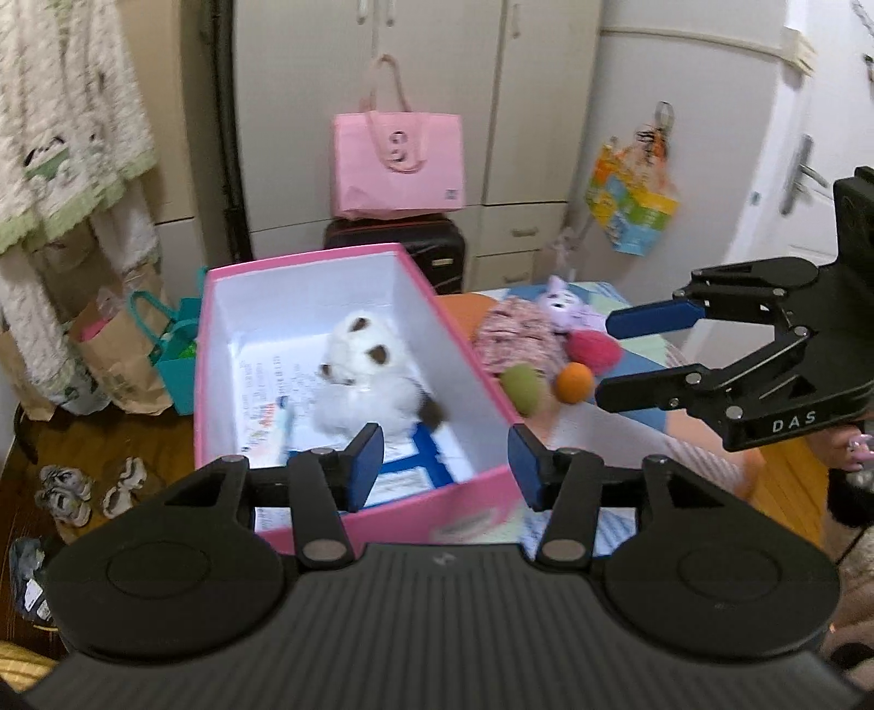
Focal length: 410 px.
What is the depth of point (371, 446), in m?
0.131
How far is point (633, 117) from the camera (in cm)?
97.5
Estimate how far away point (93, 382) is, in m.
0.837
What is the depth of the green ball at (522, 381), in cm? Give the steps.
Actual size ≈ 5.4 cm
Endpoints: (512, 366), (540, 409)
Apparent size = √((540 − 512)² + (409 − 366)²) = 51 px
Depth = focal length × actual size / apparent size = 410 × 5.4 / 51 = 43.4 cm
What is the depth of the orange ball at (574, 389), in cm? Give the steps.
Actual size ≈ 4.5 cm
Endpoints: (574, 362), (574, 404)
Apparent size = 404 − 362 = 42 px
Depth = focal length × actual size / apparent size = 410 × 4.5 / 42 = 43.9 cm
